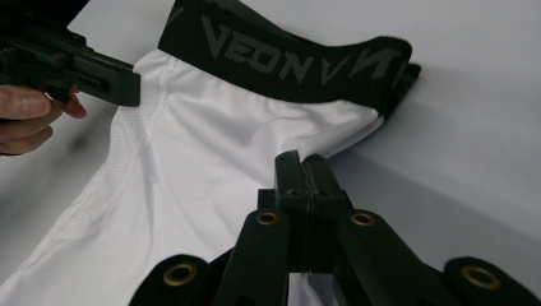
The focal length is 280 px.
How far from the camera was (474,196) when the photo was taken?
10.9 centimetres

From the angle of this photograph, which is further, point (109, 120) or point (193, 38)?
point (109, 120)

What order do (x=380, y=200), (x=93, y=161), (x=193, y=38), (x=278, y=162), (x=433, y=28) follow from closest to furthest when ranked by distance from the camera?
(x=278, y=162)
(x=380, y=200)
(x=433, y=28)
(x=193, y=38)
(x=93, y=161)

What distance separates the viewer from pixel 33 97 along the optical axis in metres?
0.17

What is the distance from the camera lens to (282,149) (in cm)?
12.2

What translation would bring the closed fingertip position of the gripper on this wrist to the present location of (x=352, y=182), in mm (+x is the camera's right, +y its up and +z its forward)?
(31, -6, 21)

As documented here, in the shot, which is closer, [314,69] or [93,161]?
[314,69]

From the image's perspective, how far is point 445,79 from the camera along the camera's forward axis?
137 mm

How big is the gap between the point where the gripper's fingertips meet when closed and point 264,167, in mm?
27

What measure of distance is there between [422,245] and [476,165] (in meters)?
0.04

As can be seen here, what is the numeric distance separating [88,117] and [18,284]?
15.5 centimetres

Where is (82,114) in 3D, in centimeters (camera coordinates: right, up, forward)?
(-16.3, 3.5, 23.9)

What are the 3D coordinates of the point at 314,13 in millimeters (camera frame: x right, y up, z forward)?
(33, 105, 205)

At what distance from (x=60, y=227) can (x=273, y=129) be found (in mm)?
189

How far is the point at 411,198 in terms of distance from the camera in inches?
4.69

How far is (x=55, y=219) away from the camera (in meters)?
0.22

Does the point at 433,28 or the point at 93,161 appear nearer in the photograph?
the point at 433,28

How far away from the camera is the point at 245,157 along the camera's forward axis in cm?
15.1

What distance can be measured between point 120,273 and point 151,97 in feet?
0.37

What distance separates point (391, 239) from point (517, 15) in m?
0.15

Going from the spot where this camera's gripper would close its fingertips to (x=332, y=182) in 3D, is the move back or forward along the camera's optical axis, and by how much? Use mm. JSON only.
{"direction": "back", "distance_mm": 28}

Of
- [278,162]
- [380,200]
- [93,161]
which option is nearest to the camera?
[278,162]

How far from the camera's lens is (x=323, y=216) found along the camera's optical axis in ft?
0.25

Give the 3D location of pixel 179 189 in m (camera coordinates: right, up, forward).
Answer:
(-0.056, -0.022, 0.171)

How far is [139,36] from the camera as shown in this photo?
1.047 feet

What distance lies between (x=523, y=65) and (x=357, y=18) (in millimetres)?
95

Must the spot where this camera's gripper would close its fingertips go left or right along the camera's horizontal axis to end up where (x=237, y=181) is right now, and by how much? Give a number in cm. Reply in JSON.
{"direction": "left", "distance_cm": 2.7}
